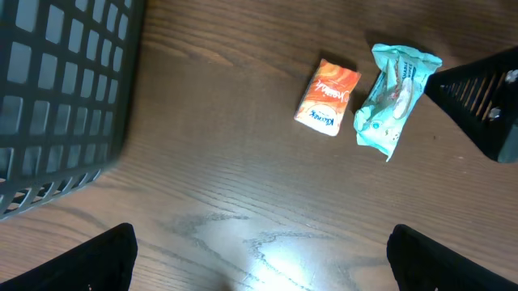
> Say someone nudges the teal packet seen at [407, 65] straight away from the middle of the picture. Would it slide left or right?
Right.
> Suppose the orange packet seen at [322, 106] is to be moved into the teal packet seen at [407, 65]'s column of the photo. Is the needed shift toward the left?
No.
